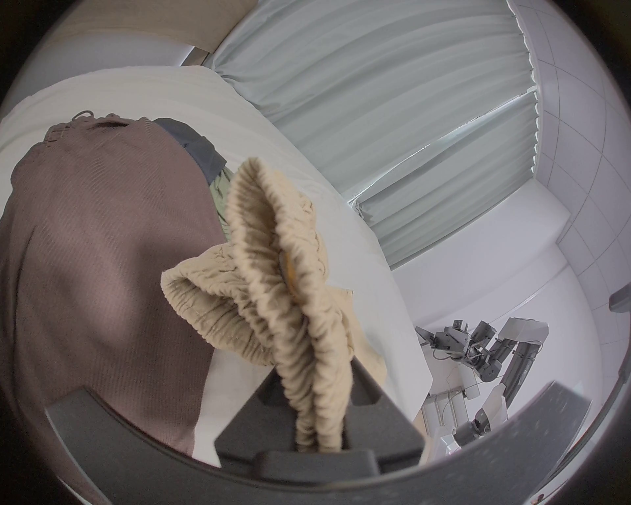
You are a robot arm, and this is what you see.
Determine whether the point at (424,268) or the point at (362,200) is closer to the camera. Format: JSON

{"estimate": "point at (362,200)"}

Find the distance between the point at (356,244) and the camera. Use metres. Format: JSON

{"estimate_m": 0.86}

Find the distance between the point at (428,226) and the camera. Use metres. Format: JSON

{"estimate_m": 1.75}

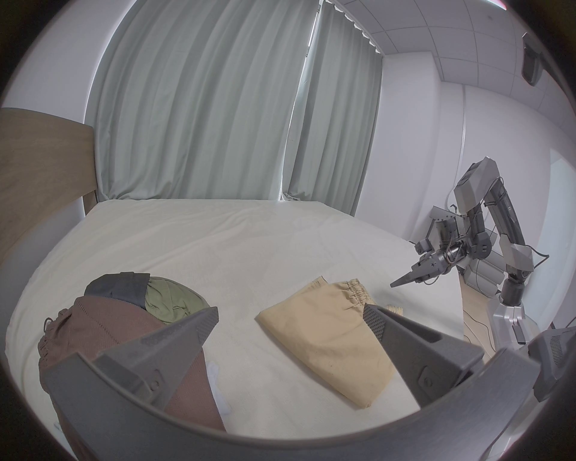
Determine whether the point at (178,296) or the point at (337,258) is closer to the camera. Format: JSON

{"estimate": "point at (178,296)"}

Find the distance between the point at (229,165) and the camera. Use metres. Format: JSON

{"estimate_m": 1.09}

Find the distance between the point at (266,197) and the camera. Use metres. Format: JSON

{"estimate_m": 1.38}

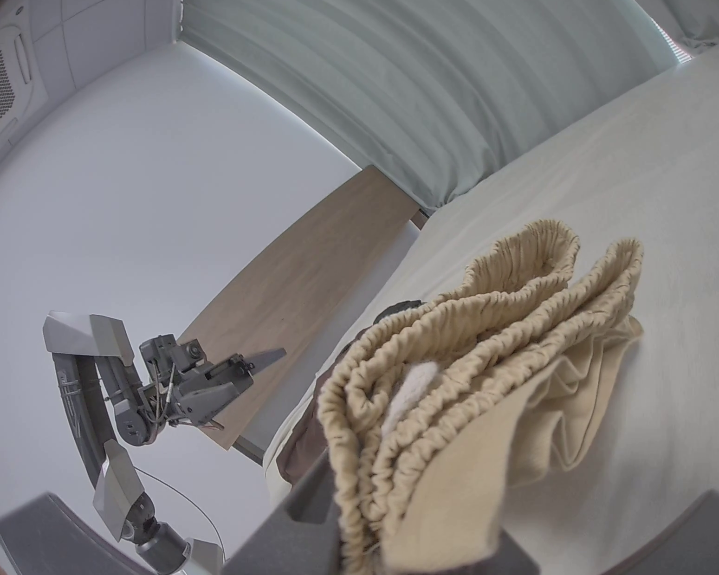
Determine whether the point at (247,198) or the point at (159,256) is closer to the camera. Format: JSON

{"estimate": "point at (159,256)"}

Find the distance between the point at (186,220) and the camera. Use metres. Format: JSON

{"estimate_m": 0.94}

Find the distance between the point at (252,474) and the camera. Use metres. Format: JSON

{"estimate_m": 0.70}

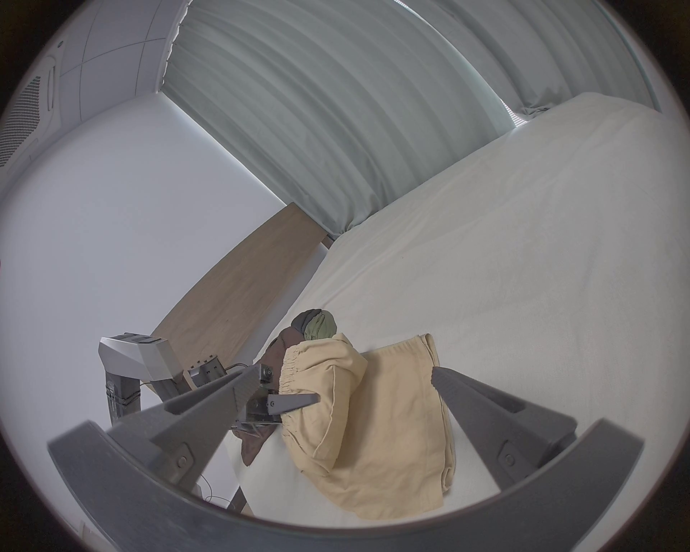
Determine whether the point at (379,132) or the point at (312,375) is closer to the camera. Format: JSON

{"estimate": "point at (312,375)"}

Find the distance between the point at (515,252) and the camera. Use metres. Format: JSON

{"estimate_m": 0.25}

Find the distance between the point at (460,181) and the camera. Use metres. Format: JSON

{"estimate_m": 0.61}

